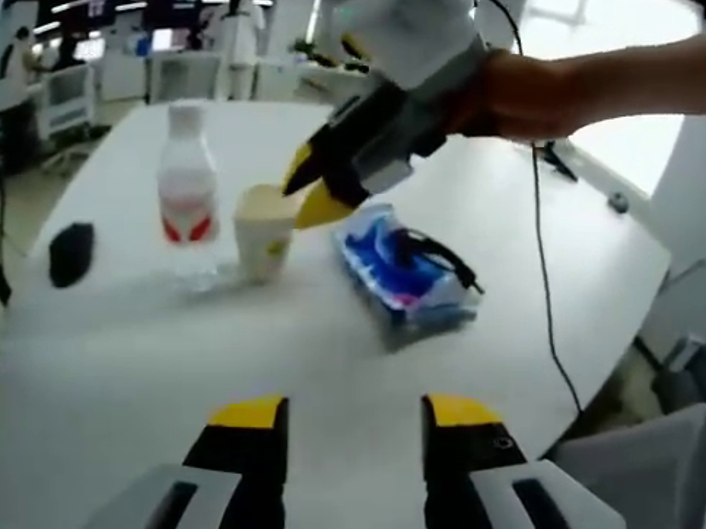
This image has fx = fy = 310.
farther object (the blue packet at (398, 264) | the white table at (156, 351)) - the blue packet
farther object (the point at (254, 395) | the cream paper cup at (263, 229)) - the cream paper cup at (263, 229)
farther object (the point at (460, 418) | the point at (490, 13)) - the point at (490, 13)
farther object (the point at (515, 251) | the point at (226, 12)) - the point at (226, 12)
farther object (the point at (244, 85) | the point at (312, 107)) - the point at (244, 85)
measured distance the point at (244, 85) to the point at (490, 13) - 106.6in
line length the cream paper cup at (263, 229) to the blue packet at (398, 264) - 6.1in
